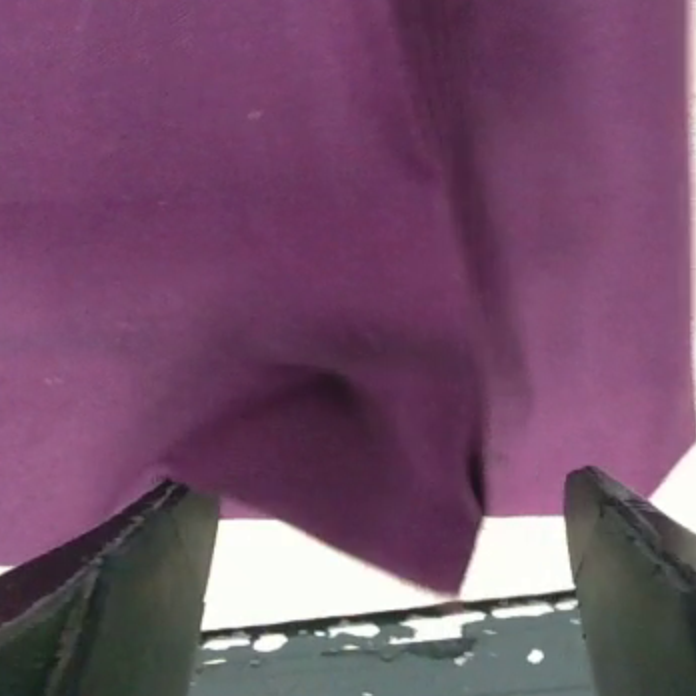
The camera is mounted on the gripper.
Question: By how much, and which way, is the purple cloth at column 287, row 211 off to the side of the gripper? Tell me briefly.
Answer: Just about 21 mm to the left.

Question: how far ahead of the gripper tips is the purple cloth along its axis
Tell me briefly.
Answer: Approx. 43 mm.

